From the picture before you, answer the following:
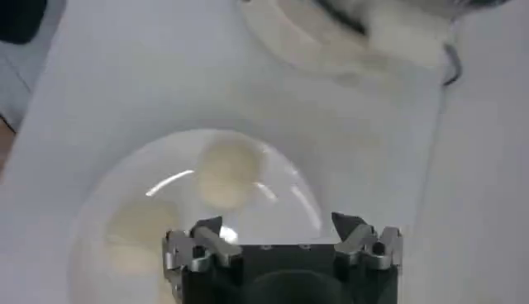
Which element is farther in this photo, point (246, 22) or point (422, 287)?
point (422, 287)

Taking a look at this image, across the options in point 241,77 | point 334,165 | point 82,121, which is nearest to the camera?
point 82,121

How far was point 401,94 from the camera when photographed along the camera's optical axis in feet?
1.551

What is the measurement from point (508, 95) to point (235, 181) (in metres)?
0.435

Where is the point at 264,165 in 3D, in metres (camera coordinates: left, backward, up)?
(0.002, -0.363, -0.012)

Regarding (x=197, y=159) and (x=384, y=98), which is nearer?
(x=197, y=159)

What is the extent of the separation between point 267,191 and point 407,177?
0.268 m

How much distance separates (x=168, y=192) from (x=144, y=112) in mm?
105

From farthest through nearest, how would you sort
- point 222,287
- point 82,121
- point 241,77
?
point 241,77 → point 82,121 → point 222,287

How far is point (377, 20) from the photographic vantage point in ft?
0.718

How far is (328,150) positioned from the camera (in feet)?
1.378

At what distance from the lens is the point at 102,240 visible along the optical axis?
0.307 m

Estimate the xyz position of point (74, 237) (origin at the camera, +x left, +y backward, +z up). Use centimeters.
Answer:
(21.2, -29.3, -9.0)

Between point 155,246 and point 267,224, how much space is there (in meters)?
0.147

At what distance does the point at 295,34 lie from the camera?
0.316 m

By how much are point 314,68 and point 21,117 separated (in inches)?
31.07

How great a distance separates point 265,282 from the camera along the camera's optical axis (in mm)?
108

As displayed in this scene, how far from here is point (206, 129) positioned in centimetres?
33.6

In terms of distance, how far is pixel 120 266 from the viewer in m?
0.315

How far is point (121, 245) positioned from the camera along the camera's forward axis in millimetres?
315

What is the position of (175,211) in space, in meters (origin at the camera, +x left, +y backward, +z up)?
(0.114, -0.337, -0.069)

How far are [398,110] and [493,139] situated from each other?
5.69 inches

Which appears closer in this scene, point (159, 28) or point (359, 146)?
point (159, 28)
